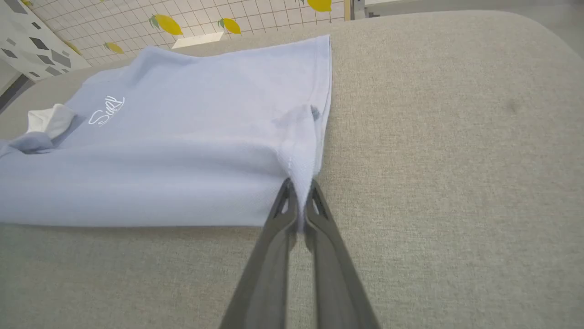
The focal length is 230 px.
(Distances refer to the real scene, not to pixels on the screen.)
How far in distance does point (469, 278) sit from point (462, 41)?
0.858ft

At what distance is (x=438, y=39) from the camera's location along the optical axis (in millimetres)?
266

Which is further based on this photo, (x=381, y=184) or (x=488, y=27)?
(x=488, y=27)

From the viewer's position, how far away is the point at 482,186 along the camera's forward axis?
172mm

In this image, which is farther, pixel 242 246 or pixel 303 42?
pixel 303 42

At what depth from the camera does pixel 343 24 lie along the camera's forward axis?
31.7cm

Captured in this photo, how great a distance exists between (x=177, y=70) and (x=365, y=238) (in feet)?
1.025

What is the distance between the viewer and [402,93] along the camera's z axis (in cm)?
23.0

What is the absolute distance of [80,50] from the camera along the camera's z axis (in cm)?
95.4

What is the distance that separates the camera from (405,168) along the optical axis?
189mm

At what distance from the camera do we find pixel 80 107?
12.63 inches

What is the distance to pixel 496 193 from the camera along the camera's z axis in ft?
0.552

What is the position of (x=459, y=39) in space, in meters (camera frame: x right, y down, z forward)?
(0.202, -0.146, 0.261)

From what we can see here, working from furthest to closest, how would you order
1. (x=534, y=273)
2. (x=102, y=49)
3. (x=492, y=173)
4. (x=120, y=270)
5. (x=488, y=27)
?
1. (x=102, y=49)
2. (x=488, y=27)
3. (x=120, y=270)
4. (x=492, y=173)
5. (x=534, y=273)

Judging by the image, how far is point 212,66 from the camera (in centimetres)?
29.5

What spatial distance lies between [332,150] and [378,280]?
11.1cm

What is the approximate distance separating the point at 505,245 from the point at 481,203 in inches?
1.26

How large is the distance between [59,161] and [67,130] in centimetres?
11.5

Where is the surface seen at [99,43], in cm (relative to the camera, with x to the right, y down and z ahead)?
(-80.3, -50.0, 91.1)

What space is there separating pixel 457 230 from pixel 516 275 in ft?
0.143

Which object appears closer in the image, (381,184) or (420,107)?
(381,184)

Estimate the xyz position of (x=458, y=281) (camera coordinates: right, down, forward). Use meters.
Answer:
(0.113, 0.080, 0.147)

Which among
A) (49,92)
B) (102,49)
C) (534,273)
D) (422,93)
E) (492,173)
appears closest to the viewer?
(534,273)
